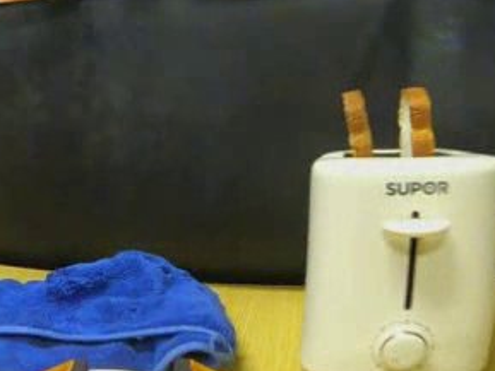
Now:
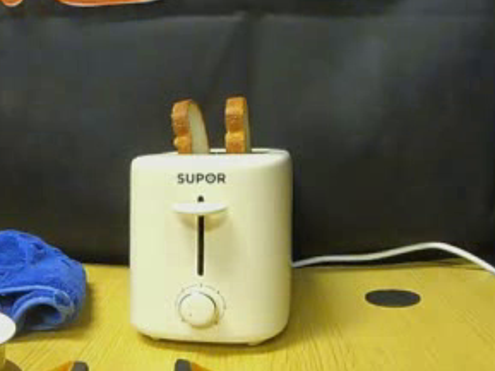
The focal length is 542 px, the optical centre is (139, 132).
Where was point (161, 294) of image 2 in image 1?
[351, 333]
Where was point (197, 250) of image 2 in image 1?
[406, 279]
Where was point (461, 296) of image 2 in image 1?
out of view
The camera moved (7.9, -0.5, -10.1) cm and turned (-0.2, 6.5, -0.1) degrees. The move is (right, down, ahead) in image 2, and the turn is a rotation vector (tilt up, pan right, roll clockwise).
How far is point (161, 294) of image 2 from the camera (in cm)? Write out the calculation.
In image 1: (351, 333)
Lens distortion: too large to triangulate
Depth by eye ~ 41.0 cm
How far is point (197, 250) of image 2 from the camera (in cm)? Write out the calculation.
In image 1: (406, 279)
Lens distortion: too large to triangulate
Depth by eye ~ 39.7 cm
